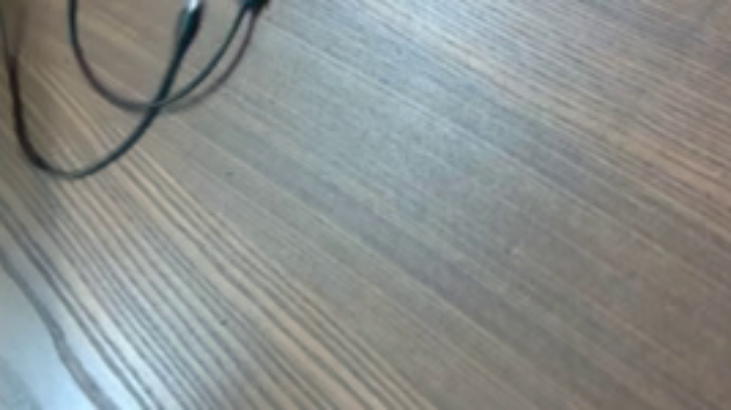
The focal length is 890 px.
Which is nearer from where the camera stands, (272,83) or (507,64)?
(507,64)

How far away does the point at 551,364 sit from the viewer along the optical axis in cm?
37.5

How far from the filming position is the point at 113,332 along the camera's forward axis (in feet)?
1.512

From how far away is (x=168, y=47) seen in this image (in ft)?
1.545

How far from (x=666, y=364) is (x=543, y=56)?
131 mm

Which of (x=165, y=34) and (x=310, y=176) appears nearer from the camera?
(x=310, y=176)

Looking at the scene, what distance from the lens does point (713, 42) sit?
0.370 meters

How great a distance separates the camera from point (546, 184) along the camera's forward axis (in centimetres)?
38.5

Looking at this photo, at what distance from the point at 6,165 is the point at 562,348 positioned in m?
0.330

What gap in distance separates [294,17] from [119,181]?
13.1 cm

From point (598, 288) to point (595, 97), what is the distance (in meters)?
0.077

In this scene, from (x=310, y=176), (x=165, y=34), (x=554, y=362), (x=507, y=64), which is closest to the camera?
(x=554, y=362)

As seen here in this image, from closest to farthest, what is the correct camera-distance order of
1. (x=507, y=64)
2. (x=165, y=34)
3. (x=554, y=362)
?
(x=554, y=362) → (x=507, y=64) → (x=165, y=34)

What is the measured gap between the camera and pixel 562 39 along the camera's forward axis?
0.391 metres

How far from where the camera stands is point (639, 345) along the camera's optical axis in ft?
1.194

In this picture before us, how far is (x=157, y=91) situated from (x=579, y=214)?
0.225m

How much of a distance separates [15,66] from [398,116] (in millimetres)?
255

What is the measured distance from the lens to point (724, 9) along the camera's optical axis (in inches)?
14.56

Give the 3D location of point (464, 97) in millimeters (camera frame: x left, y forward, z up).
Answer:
(-40, 404, 47)

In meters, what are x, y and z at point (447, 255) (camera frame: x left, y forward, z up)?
(-0.033, 0.397, -0.021)

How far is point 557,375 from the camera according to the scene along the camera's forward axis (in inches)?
14.72

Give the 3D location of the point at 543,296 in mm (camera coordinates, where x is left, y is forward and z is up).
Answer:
(-68, 380, -36)

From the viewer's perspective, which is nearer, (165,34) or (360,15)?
(360,15)
